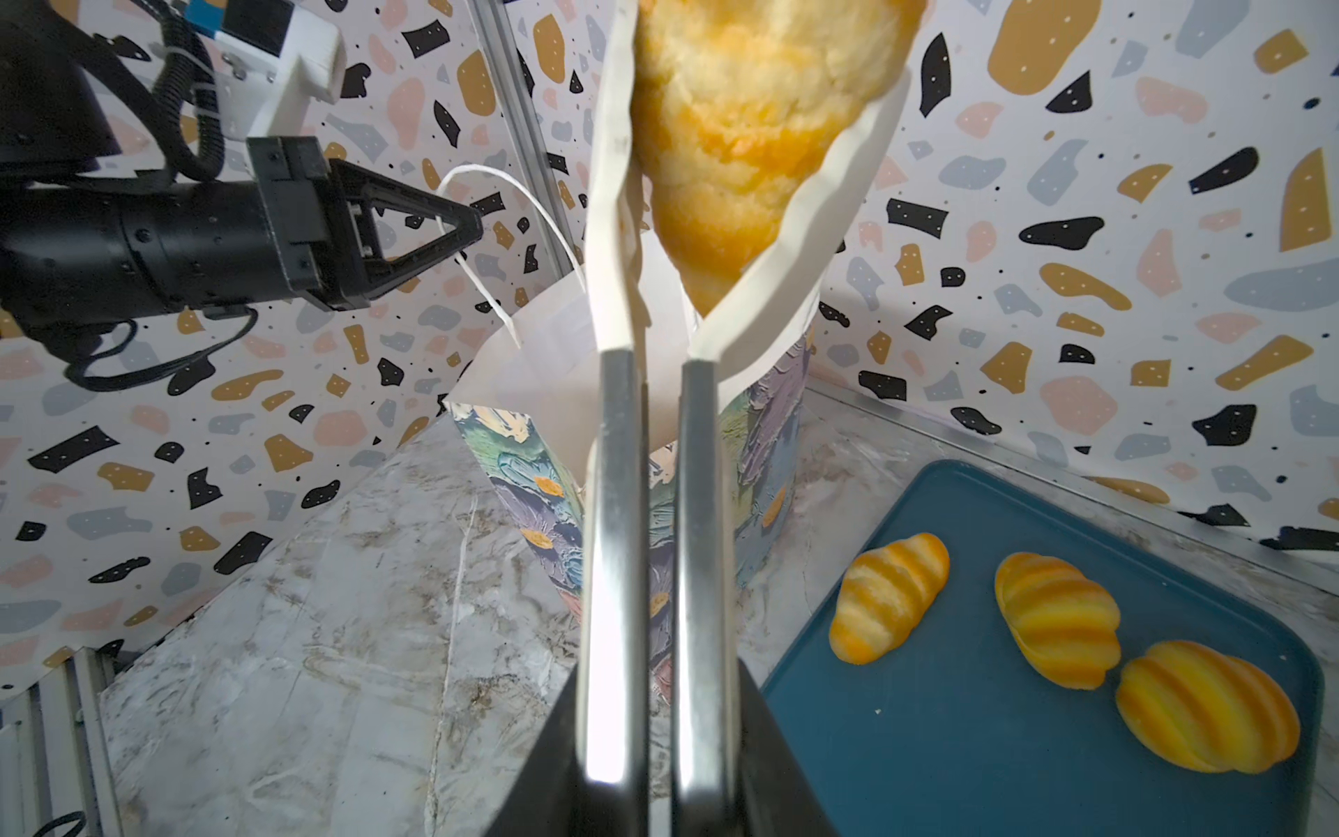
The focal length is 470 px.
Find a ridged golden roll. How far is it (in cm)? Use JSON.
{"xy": [895, 579], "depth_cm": 37.7}
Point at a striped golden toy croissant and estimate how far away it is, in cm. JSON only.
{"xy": [1062, 614], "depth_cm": 33.1}
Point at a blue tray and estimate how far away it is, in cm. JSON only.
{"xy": [936, 739], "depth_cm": 33.2}
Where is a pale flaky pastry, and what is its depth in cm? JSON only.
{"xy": [760, 77], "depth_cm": 8.9}
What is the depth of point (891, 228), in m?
0.453
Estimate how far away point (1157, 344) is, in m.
0.377
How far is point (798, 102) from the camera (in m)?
0.089
